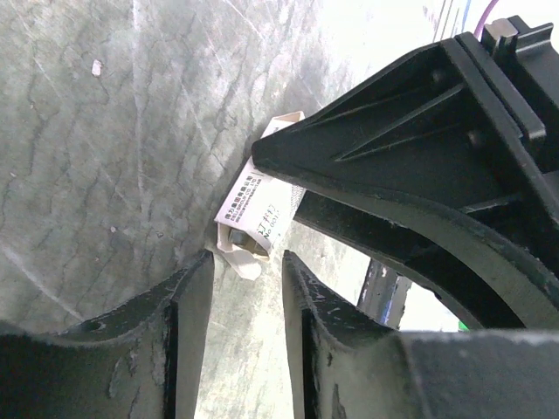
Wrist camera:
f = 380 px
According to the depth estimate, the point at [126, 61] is 11.3 cm from the camera.
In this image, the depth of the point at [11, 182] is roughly 9.1 cm.
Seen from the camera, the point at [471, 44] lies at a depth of 12.5 cm.
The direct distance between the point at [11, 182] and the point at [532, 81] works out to 14.7 cm.
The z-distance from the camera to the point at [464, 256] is 10.9 cm.
